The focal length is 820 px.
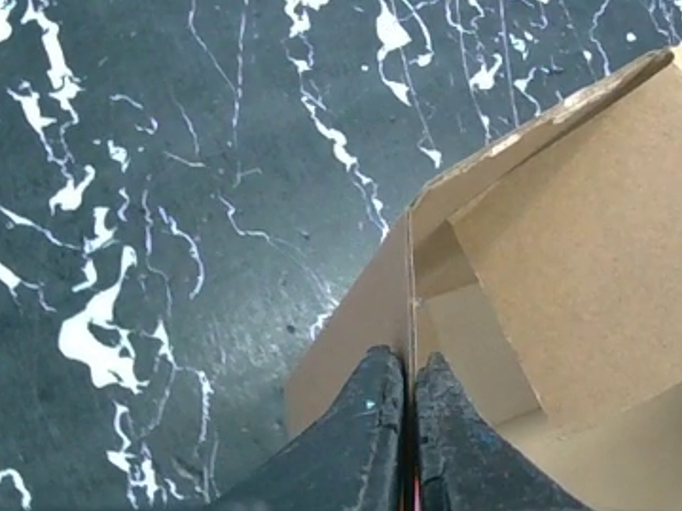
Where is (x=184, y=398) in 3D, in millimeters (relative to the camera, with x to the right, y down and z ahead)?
(-61, 57, 333)

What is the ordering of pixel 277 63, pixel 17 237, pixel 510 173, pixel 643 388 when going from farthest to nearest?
pixel 277 63
pixel 17 237
pixel 510 173
pixel 643 388

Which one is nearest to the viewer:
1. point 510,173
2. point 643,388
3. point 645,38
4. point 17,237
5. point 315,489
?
point 315,489

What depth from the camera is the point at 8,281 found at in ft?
1.10

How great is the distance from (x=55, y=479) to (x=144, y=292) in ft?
0.26

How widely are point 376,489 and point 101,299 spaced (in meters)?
0.27

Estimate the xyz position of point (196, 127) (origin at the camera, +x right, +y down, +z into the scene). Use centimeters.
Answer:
(-6.0, -5.4, 35.7)

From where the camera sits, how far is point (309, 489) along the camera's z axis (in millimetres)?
82

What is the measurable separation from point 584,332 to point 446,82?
0.753 ft

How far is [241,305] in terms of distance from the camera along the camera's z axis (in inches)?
13.51

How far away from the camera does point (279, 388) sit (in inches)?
13.31

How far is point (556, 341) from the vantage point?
172 mm

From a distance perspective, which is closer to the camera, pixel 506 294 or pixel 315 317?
pixel 506 294

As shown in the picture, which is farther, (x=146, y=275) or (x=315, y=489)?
(x=146, y=275)

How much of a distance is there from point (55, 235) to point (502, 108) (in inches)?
7.95

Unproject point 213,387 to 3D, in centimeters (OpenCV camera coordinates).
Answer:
(-5.0, 5.3, 33.5)

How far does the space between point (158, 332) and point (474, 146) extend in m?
0.16

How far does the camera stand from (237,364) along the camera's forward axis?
338 mm

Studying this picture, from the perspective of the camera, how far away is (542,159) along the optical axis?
0.17m

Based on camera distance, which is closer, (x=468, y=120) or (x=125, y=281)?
(x=125, y=281)

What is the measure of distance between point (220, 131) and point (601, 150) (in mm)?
220

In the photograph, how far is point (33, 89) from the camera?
0.35 metres

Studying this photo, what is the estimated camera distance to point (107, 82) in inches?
14.03
